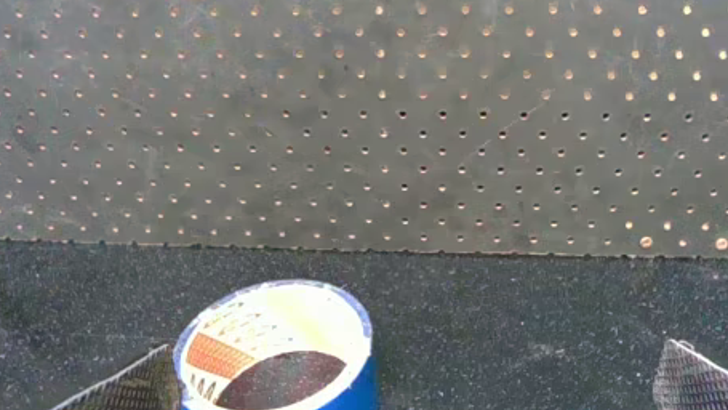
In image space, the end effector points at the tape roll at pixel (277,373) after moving down.
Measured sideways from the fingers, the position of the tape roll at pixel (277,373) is 8.0 centimeters left.
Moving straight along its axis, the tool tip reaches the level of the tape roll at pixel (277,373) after 13.2 centimeters.
